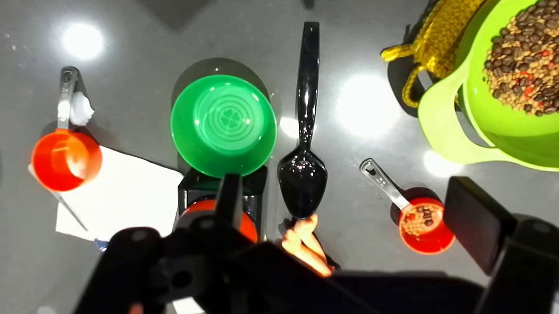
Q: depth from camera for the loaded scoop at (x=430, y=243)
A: about 0.475 m
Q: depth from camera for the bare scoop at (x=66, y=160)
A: about 0.492 m
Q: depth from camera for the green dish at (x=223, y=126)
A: about 0.457 m
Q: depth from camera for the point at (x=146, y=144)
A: about 0.484 m
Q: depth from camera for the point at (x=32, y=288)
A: about 0.589 m
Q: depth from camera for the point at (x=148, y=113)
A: about 0.469 m
